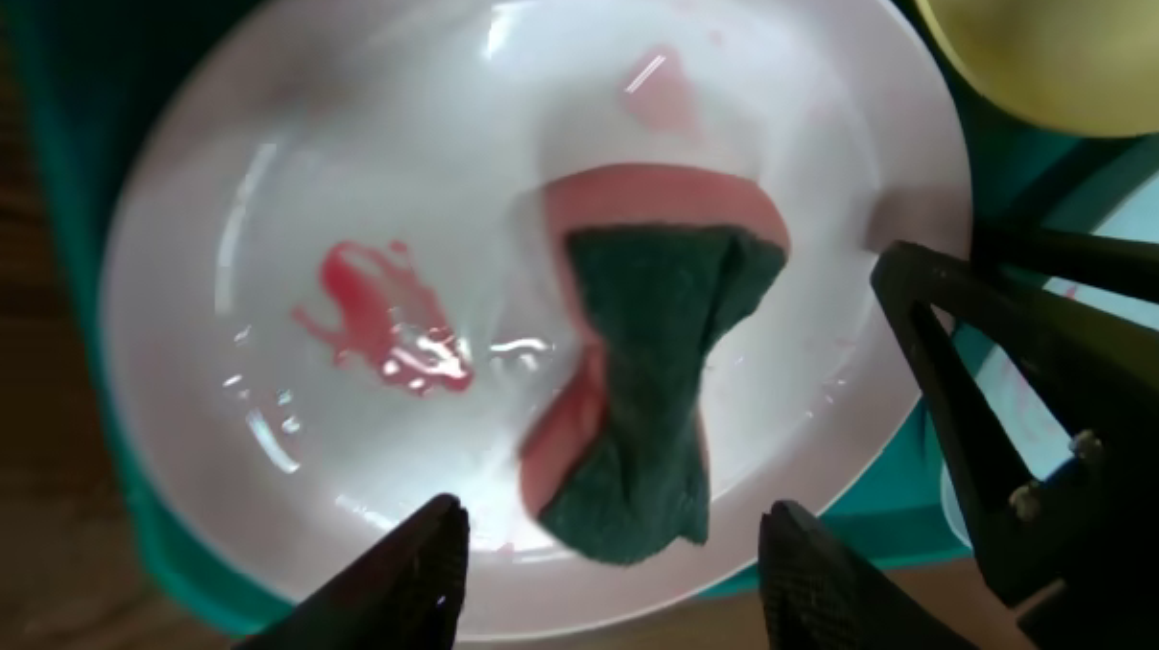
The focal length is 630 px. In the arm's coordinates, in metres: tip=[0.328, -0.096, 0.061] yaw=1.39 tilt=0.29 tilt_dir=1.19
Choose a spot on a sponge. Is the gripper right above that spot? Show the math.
Sponge: at (643, 392)
Going straight down, the gripper lands at: (538, 319)
Error right in the image ≈ 0.017 m
Error up in the image ≈ -0.003 m
Image right, in the arm's axes = (cos(yaw), sin(yaw)) = (cos(1.39), sin(1.39)) = (0.180, 0.984)
Image up, in the arm's axes = (-sin(yaw), cos(yaw)) = (-0.984, 0.180)
Move = error right * image right + error up * image up = 0.017 * (0.180, 0.984) + (-0.003) * (-0.984, 0.180) = (0.006, 0.016) m
Target = tip + move = (0.328, -0.096) + (0.006, 0.016) = (0.334, -0.080) m
Length of the move = sqrt(0.006^2 + 0.016^2) = 0.017 m
Lined up (within 0.02 m)? 0.017 < 0.02, so yes
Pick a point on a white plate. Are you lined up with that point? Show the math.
White plate: at (252, 211)
Going straight down, the gripper lands at: (538, 319)
Error right in the image ≈ -0.053 m
Error up in the image ≈ 0.033 m
Image right, in the arm's axes = (cos(yaw), sin(yaw)) = (cos(1.39), sin(1.39)) = (0.180, 0.984)
Image up, in the arm's axes = (-sin(yaw), cos(yaw)) = (-0.984, 0.180)
Move = error right * image right + error up * image up = -0.053 * (0.180, 0.984) + 0.033 * (-0.984, 0.180) = (-0.042, -0.046) m
Target = tip + move = (0.328, -0.096) + (-0.042, -0.046) = (0.286, -0.142) m
Length of the move = sqrt((-0.042)^2 + (-0.046)^2) = 0.062 m
Lined up (within 0.02 m)? 0.062 >= 0.02, so no
